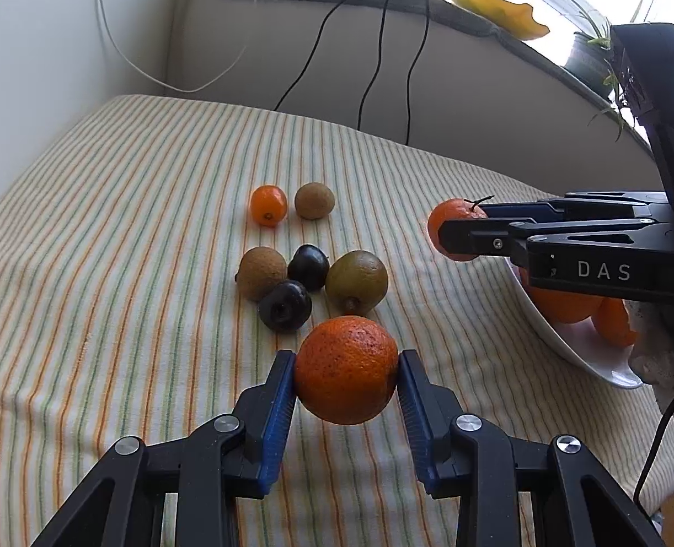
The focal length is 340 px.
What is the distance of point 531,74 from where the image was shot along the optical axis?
42.5 centimetres

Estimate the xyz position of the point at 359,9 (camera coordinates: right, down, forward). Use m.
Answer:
(0.027, -0.360, 0.358)

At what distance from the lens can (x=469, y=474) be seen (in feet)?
0.199

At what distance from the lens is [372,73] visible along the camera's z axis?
427 mm

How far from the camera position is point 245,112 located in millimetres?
311

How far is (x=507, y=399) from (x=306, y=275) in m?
0.133

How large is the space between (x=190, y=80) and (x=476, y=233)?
481 millimetres

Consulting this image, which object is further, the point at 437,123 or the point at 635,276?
the point at 437,123

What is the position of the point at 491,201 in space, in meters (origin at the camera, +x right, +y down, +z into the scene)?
(0.167, -0.078, 0.333)

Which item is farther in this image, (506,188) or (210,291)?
(506,188)

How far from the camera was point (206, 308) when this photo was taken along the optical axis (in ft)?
0.508

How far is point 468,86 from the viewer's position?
1.474ft

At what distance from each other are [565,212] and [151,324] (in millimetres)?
224

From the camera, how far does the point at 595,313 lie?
0.203 m

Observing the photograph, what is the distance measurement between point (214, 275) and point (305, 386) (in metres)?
0.094

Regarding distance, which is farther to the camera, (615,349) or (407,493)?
(615,349)

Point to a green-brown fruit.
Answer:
(357, 280)

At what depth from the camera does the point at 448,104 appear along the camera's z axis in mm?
475

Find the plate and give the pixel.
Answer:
(575,347)

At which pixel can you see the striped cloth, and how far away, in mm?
(106, 248), 160 mm
